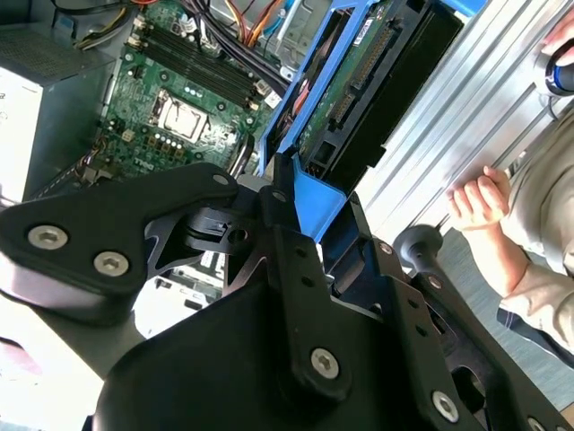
direct distance the spot at <445, 167>–the spot at <552, 365> (mm): 2332
the spot at <175, 98> ↔ the spot at <510, 21> distance (mm): 407
distance camera to the spot at <85, 331> (mm): 63
measured distance the spot at <85, 331> to the spot at <264, 63> (mm): 335
